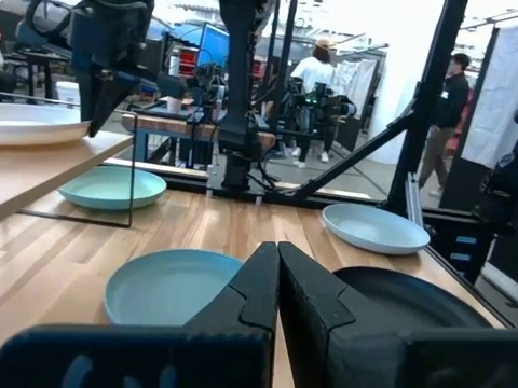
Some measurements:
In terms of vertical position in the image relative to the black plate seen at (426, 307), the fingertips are further up.
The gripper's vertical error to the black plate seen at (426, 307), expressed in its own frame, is 0.23 meters down.
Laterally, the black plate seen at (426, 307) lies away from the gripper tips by 0.22 meters right.
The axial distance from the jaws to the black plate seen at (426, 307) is 0.28 meters.
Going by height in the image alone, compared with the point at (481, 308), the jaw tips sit higher.
